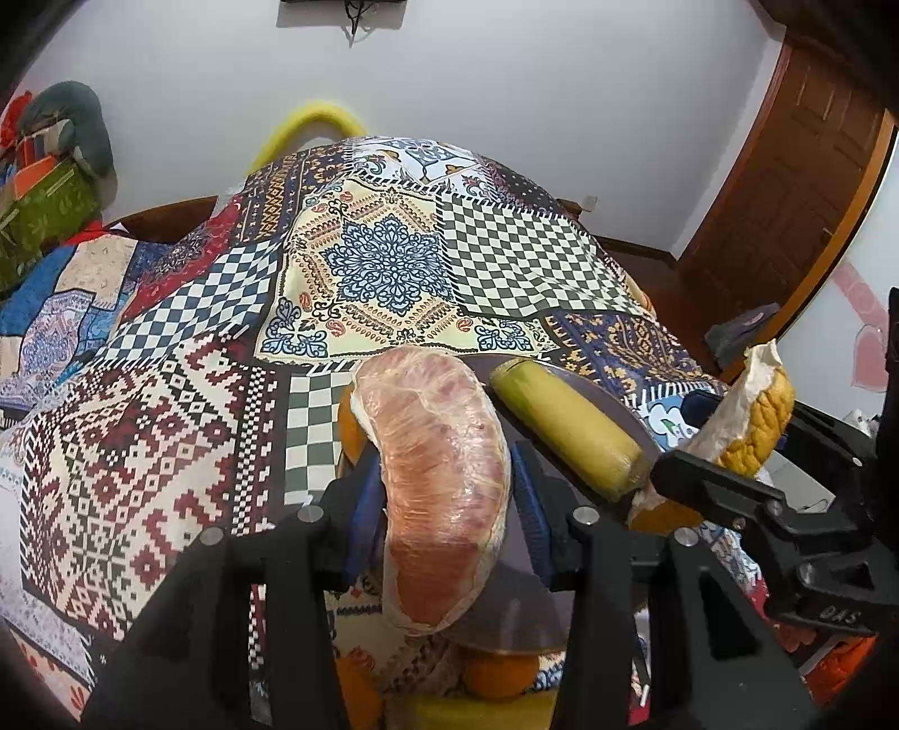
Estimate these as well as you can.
width check, the peeled pomelo segment @ x=426, y=411 vs 0.06 metres: is it wider
=> no
Estimate the distance from the camera to the peeled pomelo segment @ x=426, y=411.
=> 0.109 metres
